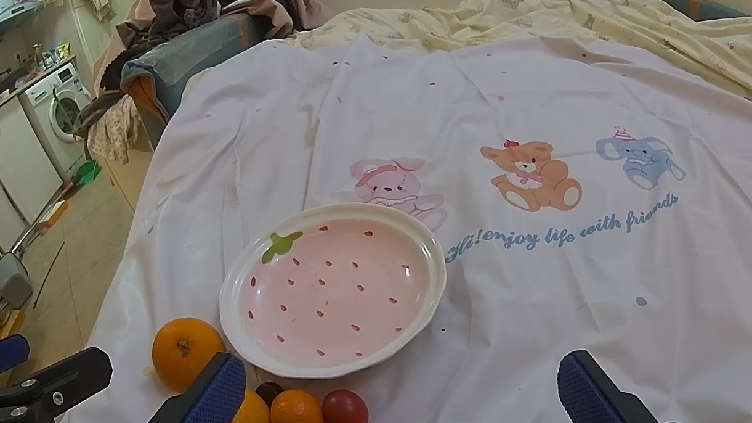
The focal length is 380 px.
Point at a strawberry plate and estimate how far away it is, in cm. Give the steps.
Location: (425, 296)
Edge pixels: (222, 326), (443, 255)
Size in the image = sqrt((443 - 222)**2 + (326 - 255)**2) = 232 px
True size ~ 19.7 cm
Depth = focal length * true size / size in the image = 380 * 19.7 / 232 = 32.3 cm
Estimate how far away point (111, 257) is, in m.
1.221
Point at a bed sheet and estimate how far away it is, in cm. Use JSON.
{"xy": [602, 330], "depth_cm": 26.4}
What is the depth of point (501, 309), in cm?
28.0
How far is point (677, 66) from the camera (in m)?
0.632
